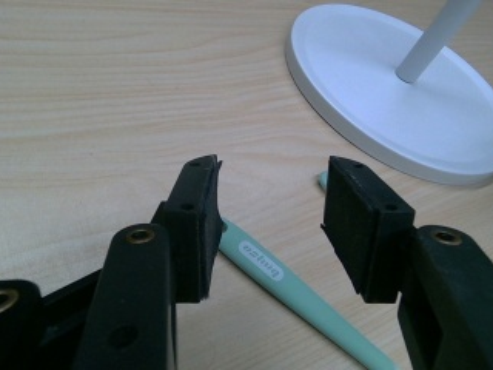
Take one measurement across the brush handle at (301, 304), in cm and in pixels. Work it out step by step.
True span: about 1.2 cm
Endpoints: (295, 312), (312, 292)
Span in pixels = sqrt((312 - 295)^2 + (312 - 292)^2) = 26 px
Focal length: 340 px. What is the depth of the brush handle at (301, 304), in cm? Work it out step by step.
Distance from the camera = focal length * true span / span in pixels = 340 * 1.2 / 26 = 15.7 cm
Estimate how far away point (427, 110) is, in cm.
26.6
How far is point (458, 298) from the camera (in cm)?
5.7
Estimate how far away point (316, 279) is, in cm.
16.5
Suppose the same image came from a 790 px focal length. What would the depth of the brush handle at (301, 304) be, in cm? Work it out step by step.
Distance from the camera = focal length * true span / span in pixels = 790 * 1.2 / 26 = 36.5 cm
